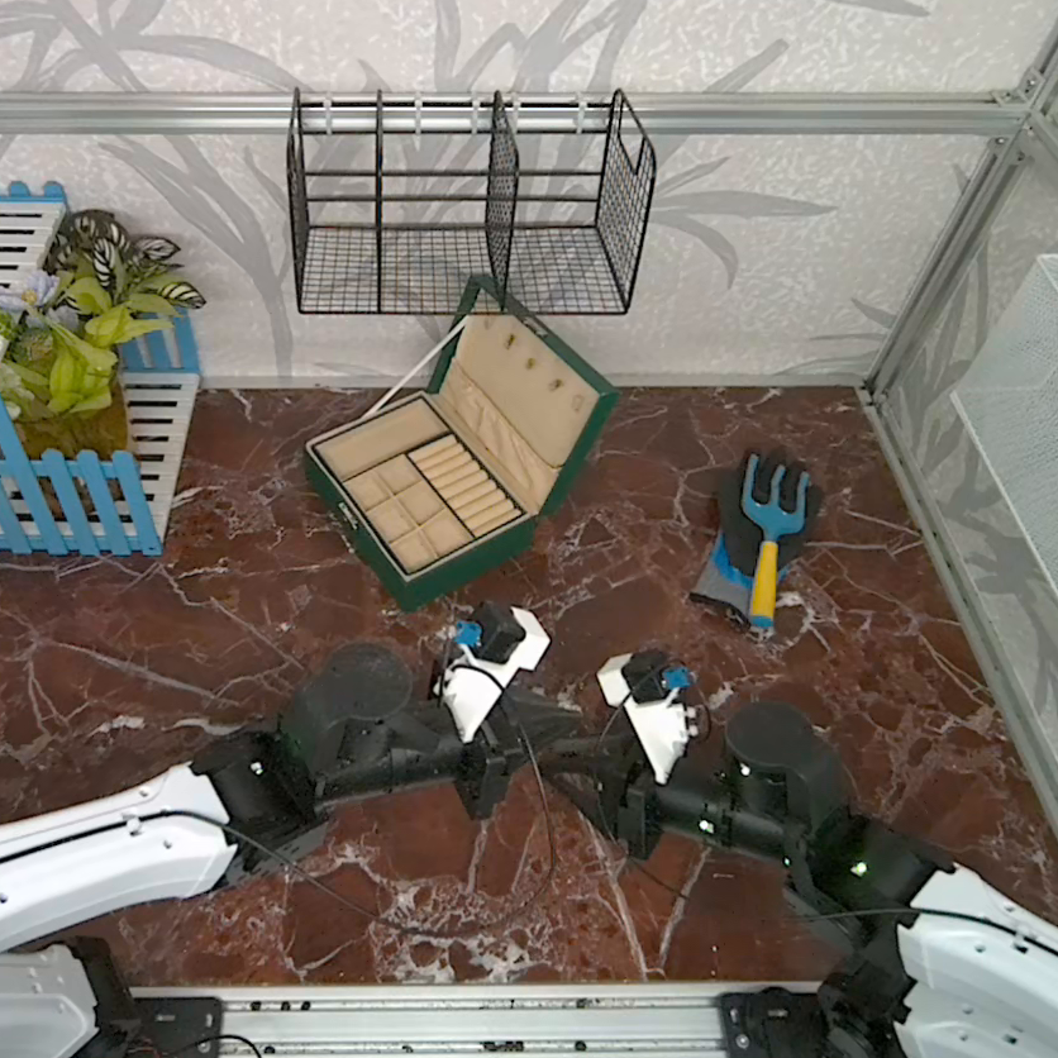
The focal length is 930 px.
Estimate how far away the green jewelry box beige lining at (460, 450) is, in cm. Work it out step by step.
Edge pixels: (355, 552), (566, 348)
True span ≈ 31.4 cm
Span in the image = √((566 - 355)² + (552 - 348)²) = 293 px
Distance from the camera = focal length · true span / span in the image = 930 · 31.4 / 293 = 99.7 cm
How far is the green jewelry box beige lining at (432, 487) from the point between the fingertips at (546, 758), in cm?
36.2
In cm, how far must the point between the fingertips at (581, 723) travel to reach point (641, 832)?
9.1
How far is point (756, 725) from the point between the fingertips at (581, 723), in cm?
12.2
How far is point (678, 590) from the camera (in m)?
1.033
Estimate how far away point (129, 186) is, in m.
1.049
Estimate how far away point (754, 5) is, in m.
0.906
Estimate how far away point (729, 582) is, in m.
1.032
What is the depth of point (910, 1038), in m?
0.620
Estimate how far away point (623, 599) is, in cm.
103.2
